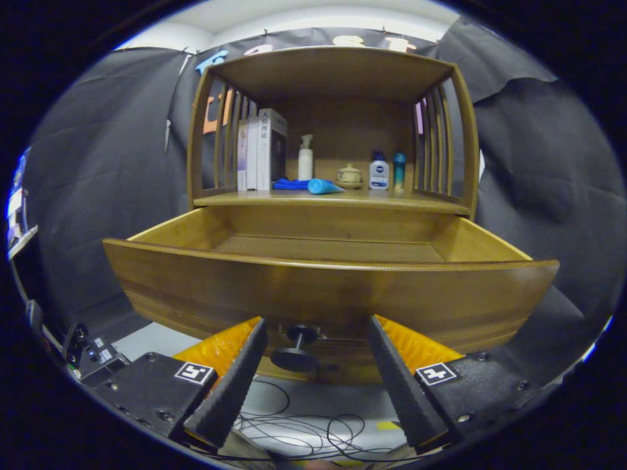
Which is closer: the tube near (324, 187), the spot at pixel (371, 152)?
tube near (324, 187)
Which is closer: the spot at pixel (377, 110), the spot at pixel (357, 82)?
spot at pixel (357, 82)
Which is closer: the spot at pixel (308, 149), the spot at pixel (368, 211)?
spot at pixel (368, 211)
Which is closer: the spot at pixel (304, 189), the spot at pixel (219, 215)?
spot at pixel (219, 215)
Could you work out the distance between the spot at pixel (377, 110) and the spot at pixel (308, 149)? In centimeters, please. Number only.
29.6
